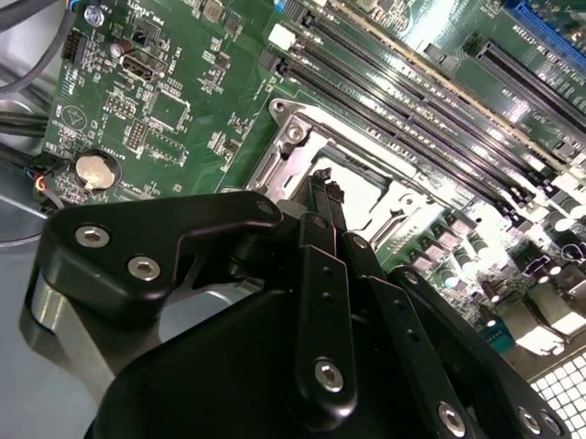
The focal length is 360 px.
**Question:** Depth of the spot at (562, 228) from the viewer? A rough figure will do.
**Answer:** 8 in

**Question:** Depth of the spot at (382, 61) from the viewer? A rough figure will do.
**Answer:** 6 in

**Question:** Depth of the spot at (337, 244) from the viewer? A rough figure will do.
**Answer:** 5 in

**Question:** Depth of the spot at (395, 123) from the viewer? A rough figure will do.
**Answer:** 7 in

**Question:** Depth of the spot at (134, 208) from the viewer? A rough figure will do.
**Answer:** 3 in

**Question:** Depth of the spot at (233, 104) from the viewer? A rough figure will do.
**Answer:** 7 in

